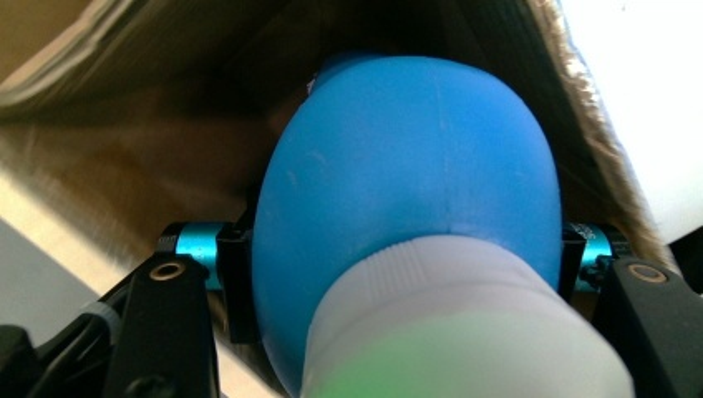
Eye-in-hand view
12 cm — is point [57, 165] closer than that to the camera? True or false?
true
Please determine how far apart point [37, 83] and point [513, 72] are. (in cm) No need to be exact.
roughly 9 cm
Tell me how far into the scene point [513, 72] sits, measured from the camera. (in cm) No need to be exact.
roughly 8 cm
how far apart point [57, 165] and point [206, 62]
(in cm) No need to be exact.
roughly 11 cm
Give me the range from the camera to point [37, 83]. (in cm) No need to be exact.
roughly 6 cm
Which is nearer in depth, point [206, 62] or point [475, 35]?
point [475, 35]
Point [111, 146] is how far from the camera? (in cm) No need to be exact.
roughly 9 cm
